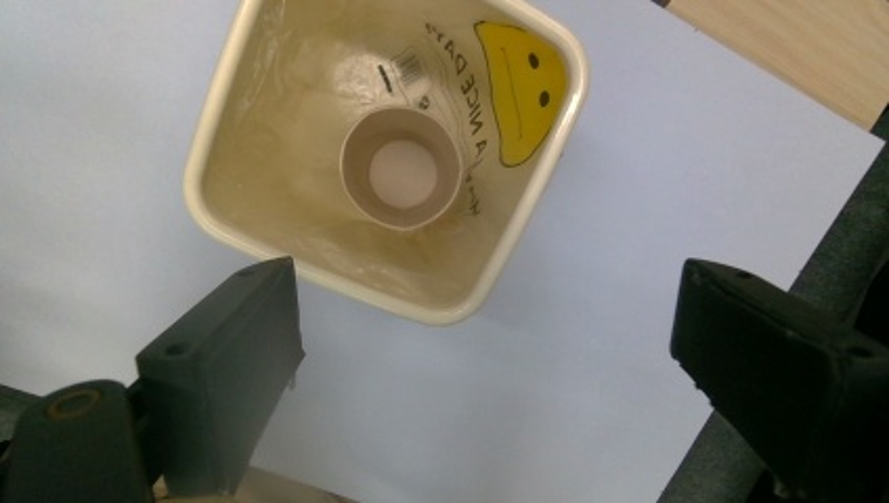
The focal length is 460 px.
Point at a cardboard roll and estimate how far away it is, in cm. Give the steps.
Location: (401, 170)
Edge pixels: (359, 208), (441, 127)
Apparent size = sqrt((441 - 359)**2 + (208 - 127)**2) = 115 px
True size ~ 7.9 cm
Distance from the camera = focal length * true size / apparent size = 460 * 7.9 / 115 = 31.6 cm
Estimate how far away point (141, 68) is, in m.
0.326
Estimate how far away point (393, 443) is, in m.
0.415
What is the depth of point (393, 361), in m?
0.396
